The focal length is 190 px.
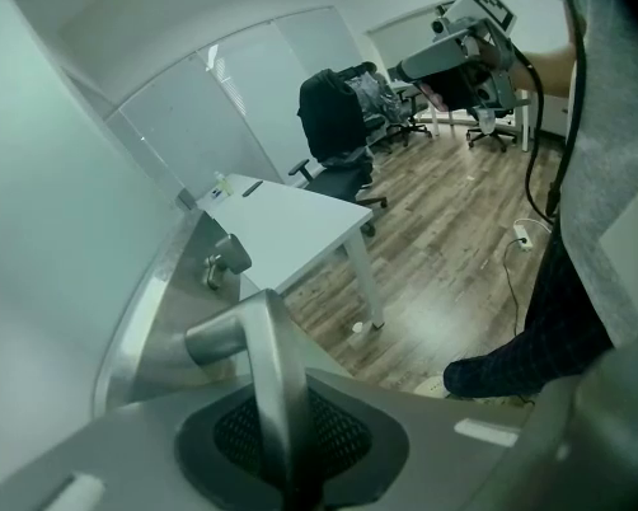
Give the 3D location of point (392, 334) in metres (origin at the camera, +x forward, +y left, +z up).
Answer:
(0.919, -0.384, -0.399)

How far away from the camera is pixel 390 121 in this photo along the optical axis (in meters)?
2.141

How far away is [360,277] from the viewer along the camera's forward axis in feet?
2.374

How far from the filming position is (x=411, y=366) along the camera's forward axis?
0.779 m

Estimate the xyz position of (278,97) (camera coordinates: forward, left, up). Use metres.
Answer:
(2.047, 0.431, 2.034)

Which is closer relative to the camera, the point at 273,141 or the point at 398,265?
the point at 398,265

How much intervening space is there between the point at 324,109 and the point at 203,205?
1316mm

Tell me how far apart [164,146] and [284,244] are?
7.455 feet

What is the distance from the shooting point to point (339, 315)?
3.667 ft

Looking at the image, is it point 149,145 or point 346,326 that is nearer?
point 346,326

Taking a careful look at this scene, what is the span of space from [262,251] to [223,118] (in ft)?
7.296

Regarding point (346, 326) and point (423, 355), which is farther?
point (346, 326)

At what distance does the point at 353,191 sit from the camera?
1.272 meters

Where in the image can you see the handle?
(263,362)

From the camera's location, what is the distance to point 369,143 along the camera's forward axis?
2.364m

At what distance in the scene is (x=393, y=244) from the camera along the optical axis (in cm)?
131.1

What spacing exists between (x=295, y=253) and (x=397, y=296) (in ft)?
2.515

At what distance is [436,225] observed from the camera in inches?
49.74
